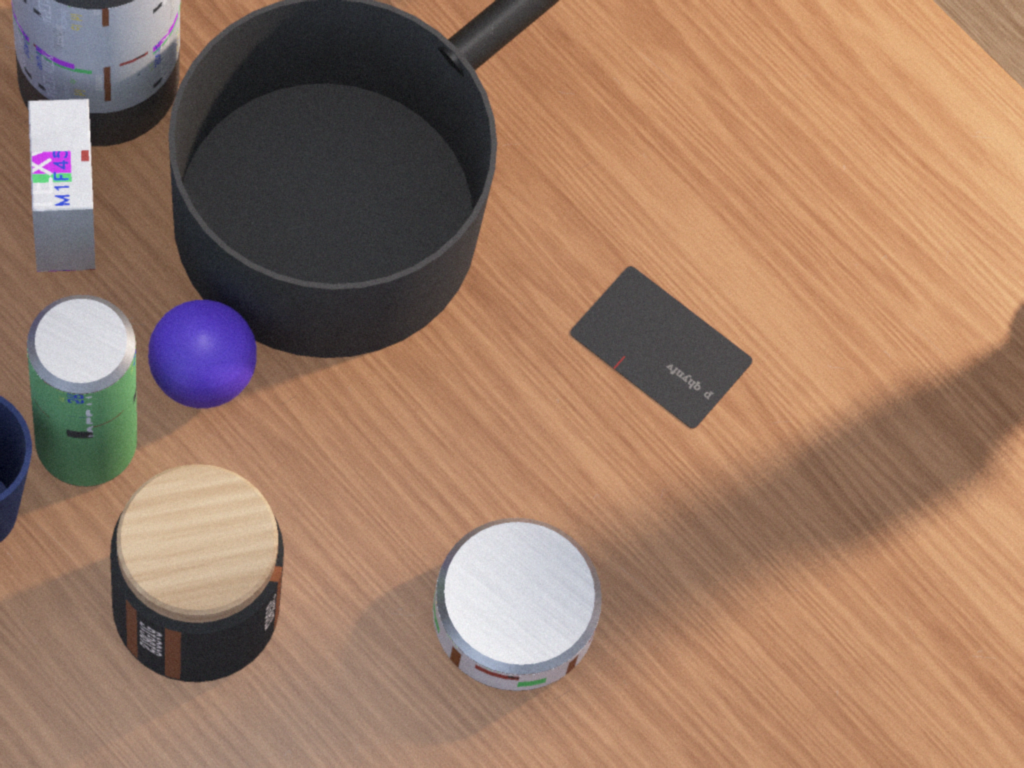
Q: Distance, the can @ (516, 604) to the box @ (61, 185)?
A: 0.3 m.
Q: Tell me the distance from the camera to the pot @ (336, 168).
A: 2.0 m.
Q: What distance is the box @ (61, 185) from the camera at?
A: 1.9 m.
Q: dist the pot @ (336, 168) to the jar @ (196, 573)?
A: 0.3 m.
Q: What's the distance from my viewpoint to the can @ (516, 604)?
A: 1.9 m.
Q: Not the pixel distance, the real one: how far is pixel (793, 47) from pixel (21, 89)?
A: 0.4 m.
